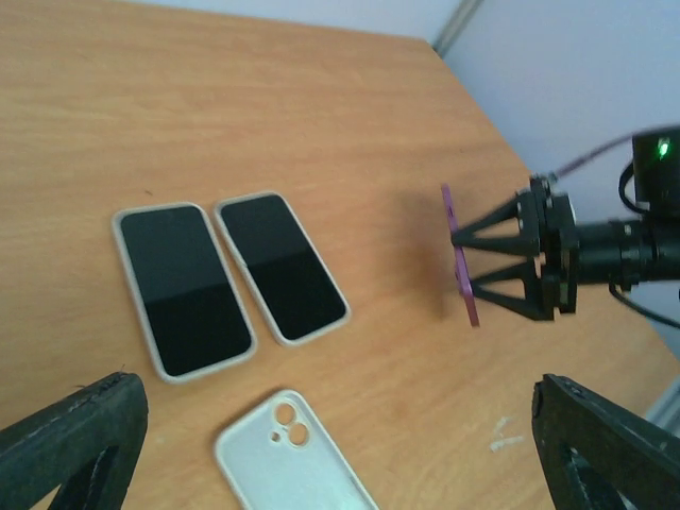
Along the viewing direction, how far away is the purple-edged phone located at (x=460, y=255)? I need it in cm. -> 38.7 centimeters.
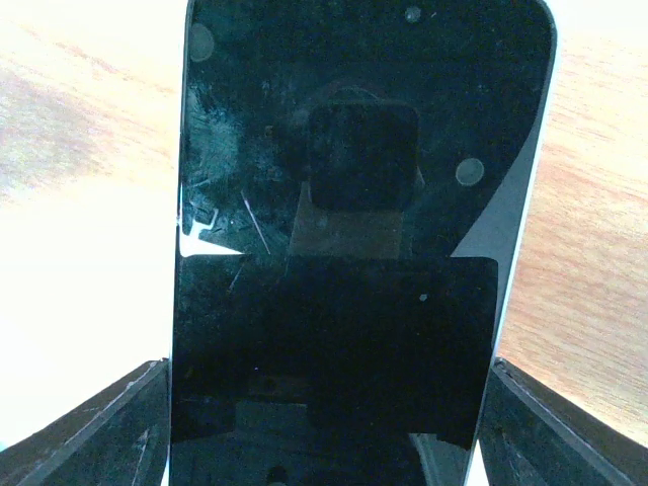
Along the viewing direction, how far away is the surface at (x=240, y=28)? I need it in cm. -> 7.5 centimeters.
